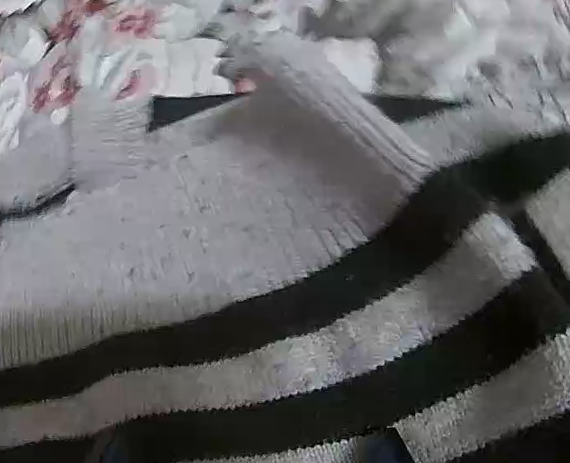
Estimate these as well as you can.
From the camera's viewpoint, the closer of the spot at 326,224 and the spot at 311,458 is the spot at 311,458.
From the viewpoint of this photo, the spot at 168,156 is 0.164 m away.
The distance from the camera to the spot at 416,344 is 0.110 m.
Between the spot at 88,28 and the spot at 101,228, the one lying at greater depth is the spot at 88,28.
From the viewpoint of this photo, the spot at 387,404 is 0.108 m away.
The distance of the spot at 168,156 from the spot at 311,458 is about 0.104 m.
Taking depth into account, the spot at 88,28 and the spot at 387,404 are 0.186 m apart.
